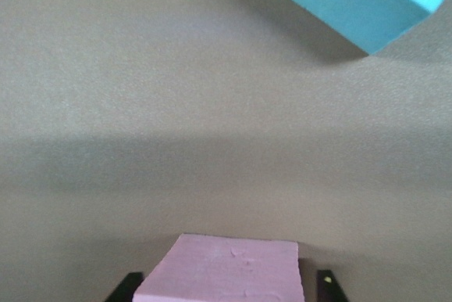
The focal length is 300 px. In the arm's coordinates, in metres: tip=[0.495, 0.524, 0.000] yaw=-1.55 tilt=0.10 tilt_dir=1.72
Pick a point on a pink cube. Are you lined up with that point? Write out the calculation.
Pink cube: at (222, 289)
Where the gripper would land: (232, 274)
Offset right in the picture ≈ 0.005 m (measured parallel to the ground, though from here the point appears left of the landing spot)
Offset up in the picture ≈ 0.021 m (measured parallel to the ground, though from here the point appears below the landing spot)
Picture right, in the arm's axes = (cos(yaw), sin(yaw)) = (cos(-1.55), sin(-1.55)) = (0.021, -1.000)
Picture up, in the arm's axes = (-sin(yaw), cos(yaw)) = (1.000, 0.021)
Move = offset right × picture right + offset up × picture up = 0.005 × (0.021, -1.000) + 0.021 × (1.000, 0.021) = (0.021, -0.005) m
Goal = tip + move = (0.495, 0.524) + (0.021, -0.005) = (0.516, 0.519) m
Length of the move = √(0.021² + (-0.005)²) = 0.022 m
Lined up (within 0.02 m)? 0.022 ≥ 0.02, so no
